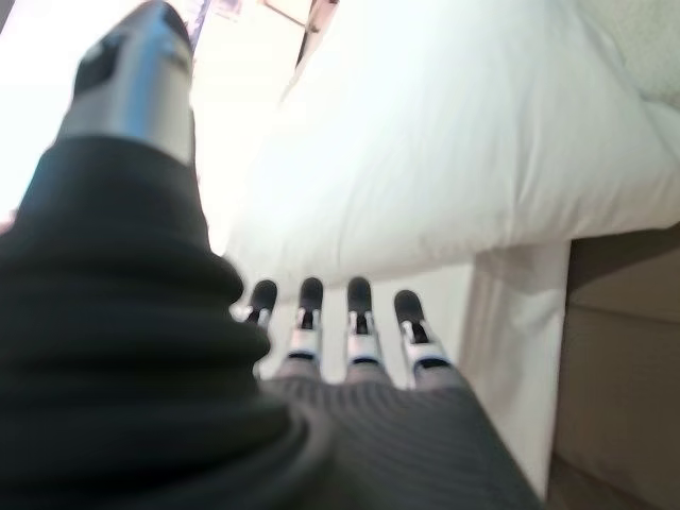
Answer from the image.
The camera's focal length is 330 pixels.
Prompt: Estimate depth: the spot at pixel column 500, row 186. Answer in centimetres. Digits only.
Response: 39.3

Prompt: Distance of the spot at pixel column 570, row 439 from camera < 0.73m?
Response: Yes

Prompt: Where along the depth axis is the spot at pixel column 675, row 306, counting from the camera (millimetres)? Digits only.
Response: 370

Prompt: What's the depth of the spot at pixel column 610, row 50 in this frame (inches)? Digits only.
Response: 15.5

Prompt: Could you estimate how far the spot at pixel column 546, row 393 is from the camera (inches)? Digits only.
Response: 16.4

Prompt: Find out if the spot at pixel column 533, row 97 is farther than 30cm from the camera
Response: Yes

